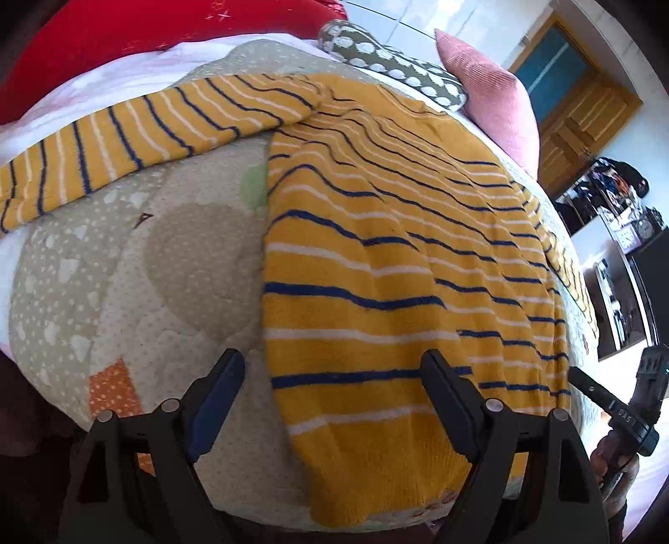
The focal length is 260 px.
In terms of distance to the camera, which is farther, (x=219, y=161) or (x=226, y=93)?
(x=226, y=93)

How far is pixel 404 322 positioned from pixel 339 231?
6.0 cm

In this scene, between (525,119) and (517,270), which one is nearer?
(517,270)

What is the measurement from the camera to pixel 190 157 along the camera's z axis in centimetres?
15.7

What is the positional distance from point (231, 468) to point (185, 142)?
0.21 meters

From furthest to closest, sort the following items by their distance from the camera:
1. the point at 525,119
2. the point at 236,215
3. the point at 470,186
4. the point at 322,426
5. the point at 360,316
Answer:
1. the point at 525,119
2. the point at 470,186
3. the point at 236,215
4. the point at 360,316
5. the point at 322,426

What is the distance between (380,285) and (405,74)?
2.058ft

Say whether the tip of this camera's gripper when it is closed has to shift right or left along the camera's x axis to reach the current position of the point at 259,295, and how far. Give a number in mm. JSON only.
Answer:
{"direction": "left", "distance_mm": 37}

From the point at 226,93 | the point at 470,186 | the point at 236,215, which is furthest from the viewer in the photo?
the point at 470,186

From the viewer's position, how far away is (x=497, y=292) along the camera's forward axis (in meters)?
0.19

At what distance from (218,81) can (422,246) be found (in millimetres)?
282

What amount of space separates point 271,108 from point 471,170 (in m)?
0.28

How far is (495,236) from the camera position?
23.5 cm

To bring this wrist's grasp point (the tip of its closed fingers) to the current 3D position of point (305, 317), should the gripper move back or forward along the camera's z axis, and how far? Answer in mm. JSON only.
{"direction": "back", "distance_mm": 19}

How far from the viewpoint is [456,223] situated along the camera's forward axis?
219 mm

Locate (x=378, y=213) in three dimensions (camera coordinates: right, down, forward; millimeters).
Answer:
(29, -42, 155)

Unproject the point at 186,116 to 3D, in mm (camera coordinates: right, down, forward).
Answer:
(-131, -148, 168)

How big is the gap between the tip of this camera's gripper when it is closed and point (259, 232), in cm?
7.9

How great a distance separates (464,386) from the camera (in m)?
0.08

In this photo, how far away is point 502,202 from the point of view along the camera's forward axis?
283 millimetres

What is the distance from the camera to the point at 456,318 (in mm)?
164

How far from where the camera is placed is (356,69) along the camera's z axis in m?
0.39

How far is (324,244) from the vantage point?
0.13 meters

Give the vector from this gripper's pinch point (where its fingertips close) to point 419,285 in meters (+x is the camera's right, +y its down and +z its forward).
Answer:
(0.047, -0.032, 0.001)

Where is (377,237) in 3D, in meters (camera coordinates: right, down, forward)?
(0.026, -0.025, 0.146)

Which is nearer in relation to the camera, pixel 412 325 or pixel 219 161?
pixel 412 325

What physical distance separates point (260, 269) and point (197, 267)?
0.04 meters
